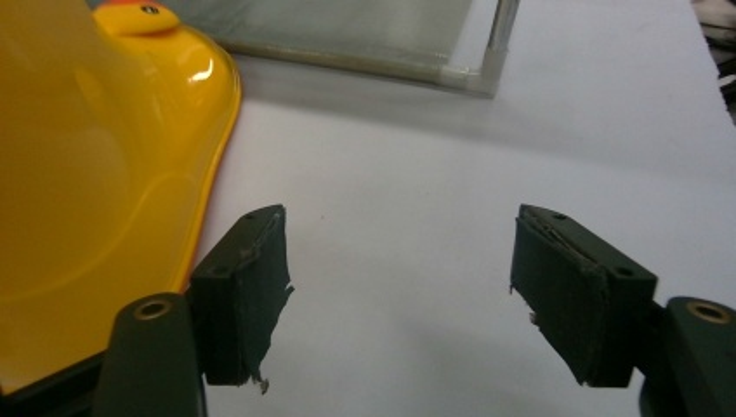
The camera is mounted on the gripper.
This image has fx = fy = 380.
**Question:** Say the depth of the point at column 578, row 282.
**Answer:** That's 7.2 centimetres.

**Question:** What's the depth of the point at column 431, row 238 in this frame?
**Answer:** I'd say 16.1 centimetres.

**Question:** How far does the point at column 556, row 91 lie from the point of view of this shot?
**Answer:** Somewhere near 21.8 centimetres.

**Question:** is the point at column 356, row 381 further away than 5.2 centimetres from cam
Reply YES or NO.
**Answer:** YES

